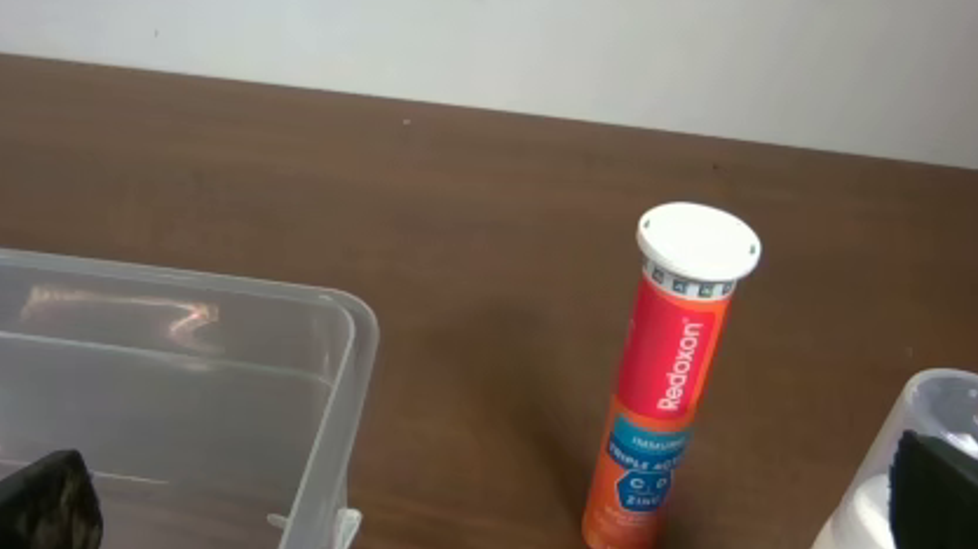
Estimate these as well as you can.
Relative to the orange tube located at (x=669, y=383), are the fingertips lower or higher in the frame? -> Lower
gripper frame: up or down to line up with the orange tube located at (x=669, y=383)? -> Down
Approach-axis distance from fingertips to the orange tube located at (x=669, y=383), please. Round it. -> 12 cm
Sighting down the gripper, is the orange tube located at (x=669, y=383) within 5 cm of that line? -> No
